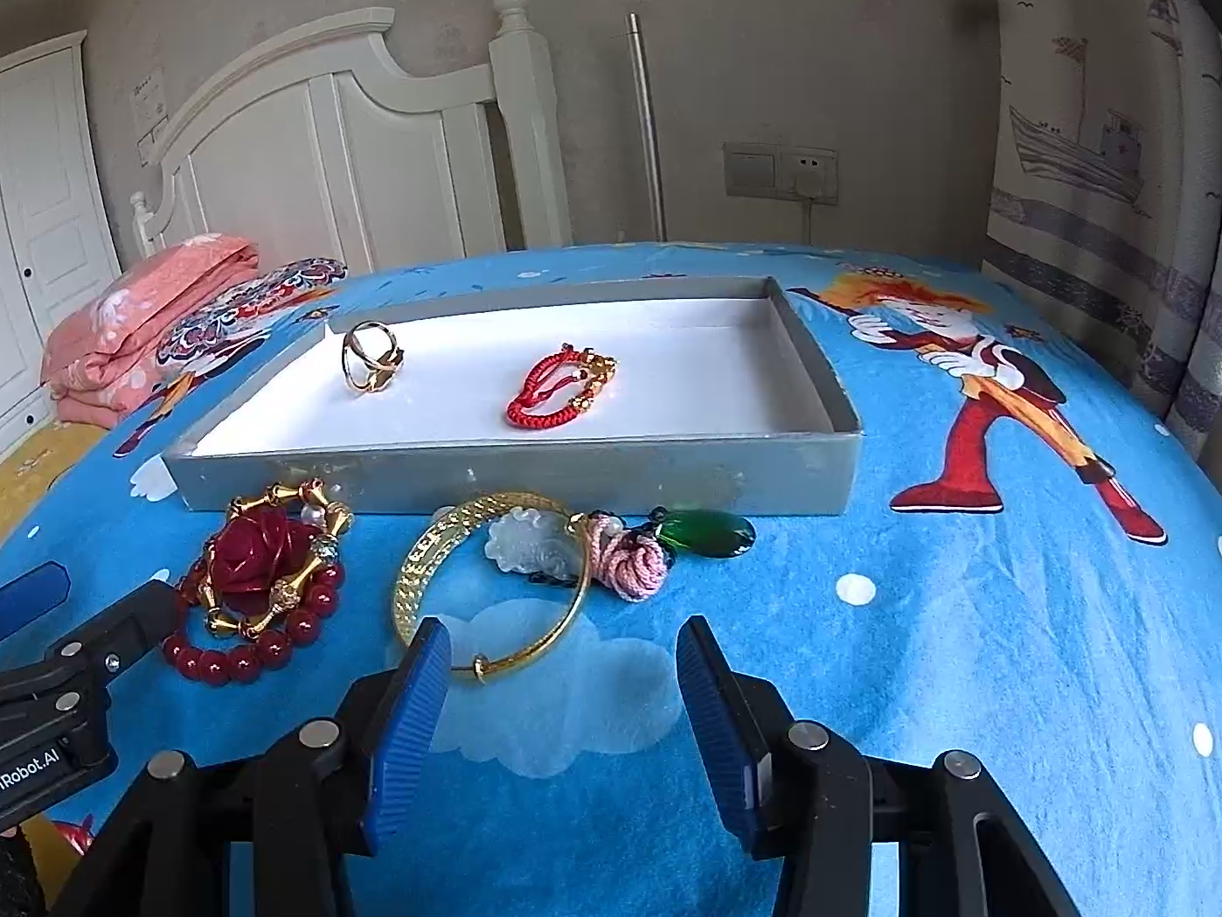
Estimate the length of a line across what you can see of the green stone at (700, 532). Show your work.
Real size ≈ 3.1 cm
Edges: (656, 527), (755, 539)
Apparent size = sqrt((755 - 656)^2 + (539 - 527)^2) = 100 px
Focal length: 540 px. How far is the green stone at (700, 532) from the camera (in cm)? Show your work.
Distance from the camera = focal length * real size / apparent size = 540 * 3.1 / 100 = 16.7 cm
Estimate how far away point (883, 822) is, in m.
0.061
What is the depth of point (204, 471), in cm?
20.4
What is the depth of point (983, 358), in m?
0.251
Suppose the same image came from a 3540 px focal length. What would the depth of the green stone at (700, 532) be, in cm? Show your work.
Distance from the camera = focal length * real size / apparent size = 3540 * 3.1 / 100 = 109.7 cm
